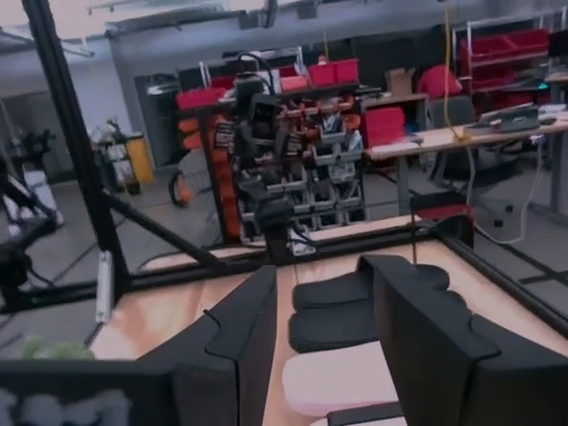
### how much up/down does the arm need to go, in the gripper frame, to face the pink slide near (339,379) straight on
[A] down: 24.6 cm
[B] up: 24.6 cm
[A]

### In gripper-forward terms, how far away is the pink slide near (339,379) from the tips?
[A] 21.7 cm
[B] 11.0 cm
[A]

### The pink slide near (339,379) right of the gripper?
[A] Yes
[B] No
[A]

